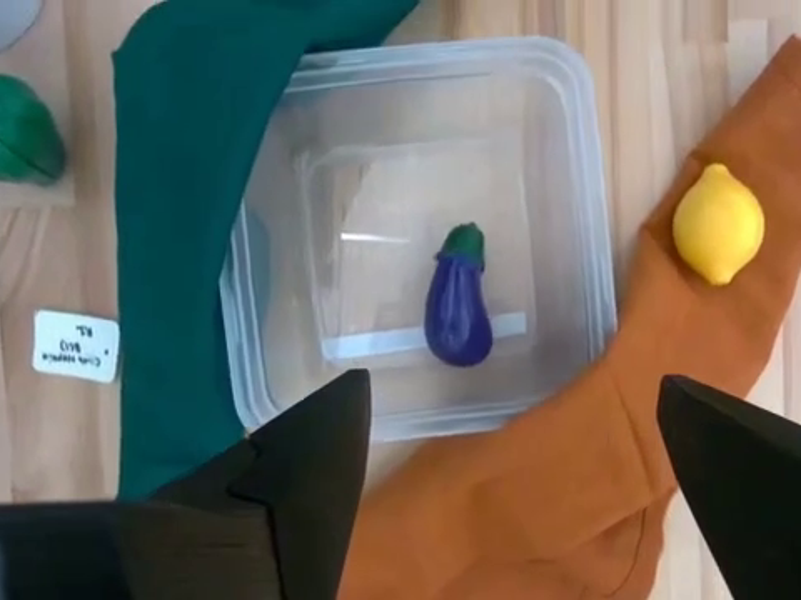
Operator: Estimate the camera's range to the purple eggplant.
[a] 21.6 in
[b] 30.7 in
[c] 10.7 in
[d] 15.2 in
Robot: c
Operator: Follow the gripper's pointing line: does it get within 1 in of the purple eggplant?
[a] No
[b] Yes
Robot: a
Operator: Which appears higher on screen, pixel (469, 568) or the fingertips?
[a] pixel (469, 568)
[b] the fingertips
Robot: b
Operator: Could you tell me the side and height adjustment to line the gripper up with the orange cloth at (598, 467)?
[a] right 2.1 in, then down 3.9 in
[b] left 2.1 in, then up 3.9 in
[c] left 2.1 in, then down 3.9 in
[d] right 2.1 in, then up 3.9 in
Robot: a
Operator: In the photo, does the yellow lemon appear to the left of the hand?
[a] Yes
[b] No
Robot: b
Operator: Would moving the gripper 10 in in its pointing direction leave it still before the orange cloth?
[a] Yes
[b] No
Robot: b
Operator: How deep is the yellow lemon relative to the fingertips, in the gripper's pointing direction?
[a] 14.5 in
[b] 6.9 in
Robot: b
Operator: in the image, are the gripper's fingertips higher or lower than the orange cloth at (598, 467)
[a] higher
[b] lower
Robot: a
